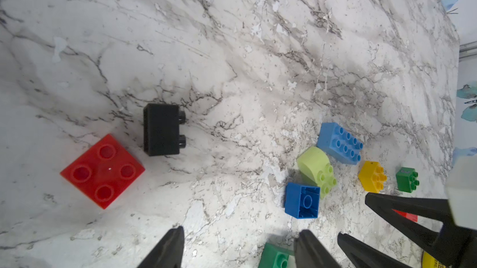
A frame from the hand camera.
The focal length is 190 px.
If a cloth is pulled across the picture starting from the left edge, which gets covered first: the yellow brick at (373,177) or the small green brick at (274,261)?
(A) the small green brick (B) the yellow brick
(A) the small green brick

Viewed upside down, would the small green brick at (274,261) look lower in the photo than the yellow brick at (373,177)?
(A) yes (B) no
(B) no

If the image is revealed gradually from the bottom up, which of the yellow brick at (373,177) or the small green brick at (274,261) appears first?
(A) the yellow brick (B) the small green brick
(B) the small green brick

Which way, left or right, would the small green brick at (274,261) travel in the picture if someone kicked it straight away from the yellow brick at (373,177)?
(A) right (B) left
(B) left

